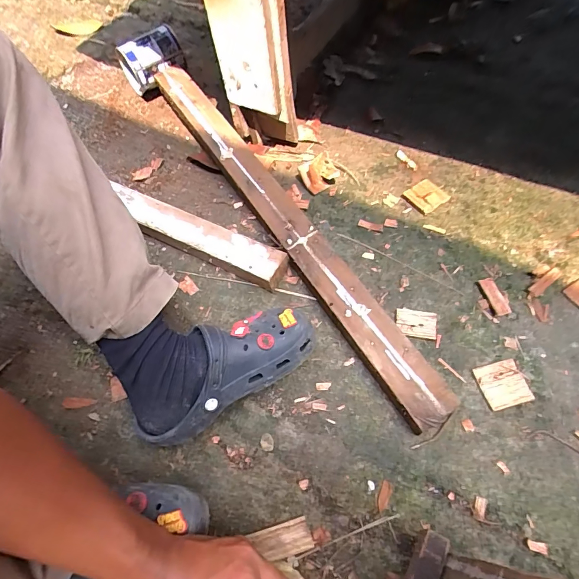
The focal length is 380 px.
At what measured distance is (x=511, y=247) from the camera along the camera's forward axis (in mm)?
617

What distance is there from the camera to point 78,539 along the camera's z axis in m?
0.262

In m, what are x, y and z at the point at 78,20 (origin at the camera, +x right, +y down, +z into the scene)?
(-0.602, -0.765, 1.069)

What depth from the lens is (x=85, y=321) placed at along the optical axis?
417 mm

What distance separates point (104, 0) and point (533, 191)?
1.295 m

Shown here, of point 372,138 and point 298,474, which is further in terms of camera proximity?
point 372,138

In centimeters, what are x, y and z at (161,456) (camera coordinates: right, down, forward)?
(-16.9, 22.0, 49.6)

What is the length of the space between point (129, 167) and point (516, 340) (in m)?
0.790

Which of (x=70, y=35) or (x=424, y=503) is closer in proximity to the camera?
(x=424, y=503)

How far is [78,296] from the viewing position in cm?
40.7

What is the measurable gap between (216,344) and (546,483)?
43.8cm

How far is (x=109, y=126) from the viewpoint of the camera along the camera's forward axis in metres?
0.867

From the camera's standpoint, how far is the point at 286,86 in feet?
2.088

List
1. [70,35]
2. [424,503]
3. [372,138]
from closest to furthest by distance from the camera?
[424,503] → [372,138] → [70,35]

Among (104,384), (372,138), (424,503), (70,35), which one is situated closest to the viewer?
(424,503)

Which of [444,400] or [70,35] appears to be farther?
[70,35]

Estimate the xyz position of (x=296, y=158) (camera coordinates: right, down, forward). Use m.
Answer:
(0.015, -0.261, 0.750)

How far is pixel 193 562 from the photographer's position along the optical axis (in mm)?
317

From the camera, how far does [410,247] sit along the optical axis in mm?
631

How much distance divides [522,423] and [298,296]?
35.1cm

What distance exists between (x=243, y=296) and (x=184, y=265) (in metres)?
0.127

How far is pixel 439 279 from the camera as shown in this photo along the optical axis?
0.597m

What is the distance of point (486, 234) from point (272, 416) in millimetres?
461
